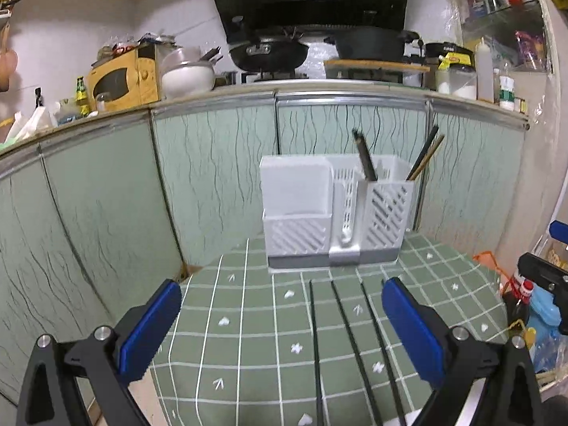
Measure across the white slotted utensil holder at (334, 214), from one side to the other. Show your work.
Actual size ≈ 18.8 cm
Edge pixels: (336, 155), (342, 265)
Size in the image = √((342 − 336)² + (265 − 155)²) = 110 px
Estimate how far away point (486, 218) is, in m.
0.650
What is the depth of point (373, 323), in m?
0.302
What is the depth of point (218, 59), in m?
0.736
